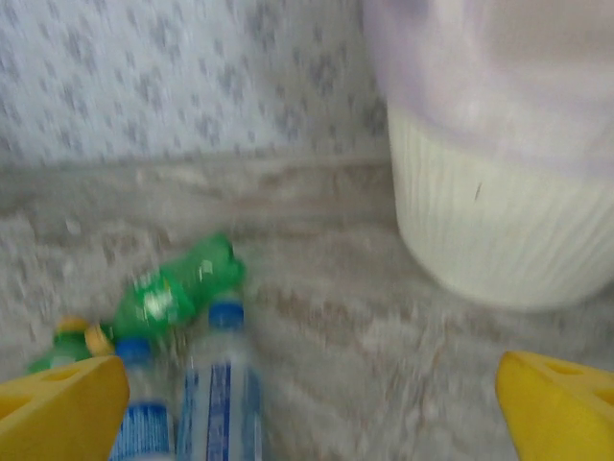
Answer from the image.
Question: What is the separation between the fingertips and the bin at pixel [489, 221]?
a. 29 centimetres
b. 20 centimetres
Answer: b

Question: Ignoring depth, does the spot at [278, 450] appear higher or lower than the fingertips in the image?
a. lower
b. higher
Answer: a

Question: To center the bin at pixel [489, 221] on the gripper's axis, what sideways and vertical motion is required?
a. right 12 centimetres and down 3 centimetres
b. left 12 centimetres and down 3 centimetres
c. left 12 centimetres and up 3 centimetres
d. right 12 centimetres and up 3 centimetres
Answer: a

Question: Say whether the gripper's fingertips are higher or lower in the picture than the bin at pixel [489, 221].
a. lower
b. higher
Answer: a

